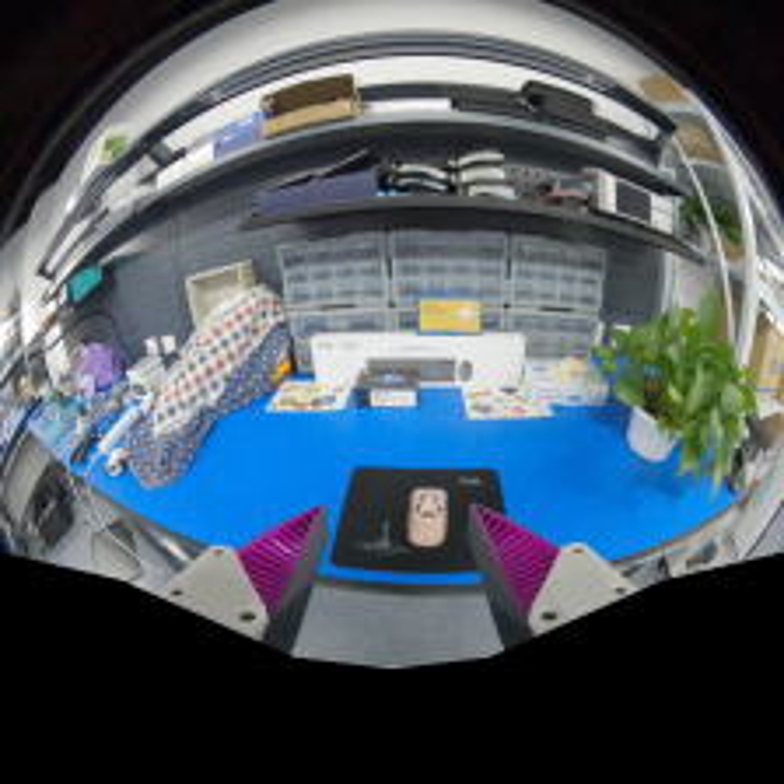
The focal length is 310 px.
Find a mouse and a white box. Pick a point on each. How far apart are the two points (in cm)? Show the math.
Mouse: at (428, 519), depth ≈ 42.1 cm
White box: at (337, 358), depth ≈ 77.7 cm
Difference across the image ≈ 33.4 cm
Depth difference = 77.7 - 42.1 = 35.6 cm
Straight-line distance = sqrt(difference across the image^2 + depth difference^2) = sqrt(33.4^2 + 35.6^2) = 48.8 cm
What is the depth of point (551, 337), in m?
0.751
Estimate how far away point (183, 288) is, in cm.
95.6
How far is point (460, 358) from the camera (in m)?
0.736
